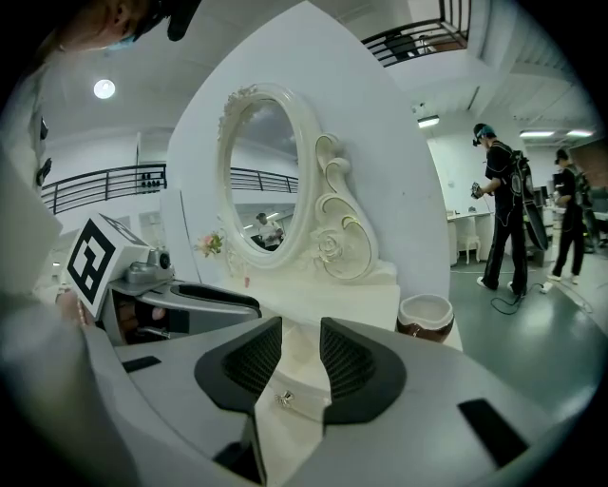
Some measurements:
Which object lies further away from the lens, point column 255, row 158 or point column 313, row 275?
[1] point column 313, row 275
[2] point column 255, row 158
[2]
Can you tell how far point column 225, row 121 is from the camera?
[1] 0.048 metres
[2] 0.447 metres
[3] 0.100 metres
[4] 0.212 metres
[2]
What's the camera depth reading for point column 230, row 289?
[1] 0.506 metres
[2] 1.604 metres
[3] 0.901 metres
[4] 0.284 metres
[1]
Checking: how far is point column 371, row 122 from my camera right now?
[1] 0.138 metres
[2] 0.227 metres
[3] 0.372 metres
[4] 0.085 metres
[2]
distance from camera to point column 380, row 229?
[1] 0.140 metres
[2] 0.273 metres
[2]
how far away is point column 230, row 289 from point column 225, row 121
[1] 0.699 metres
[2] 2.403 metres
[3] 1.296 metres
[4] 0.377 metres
[1]
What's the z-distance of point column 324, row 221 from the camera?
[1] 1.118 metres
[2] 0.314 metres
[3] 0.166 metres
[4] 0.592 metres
[2]
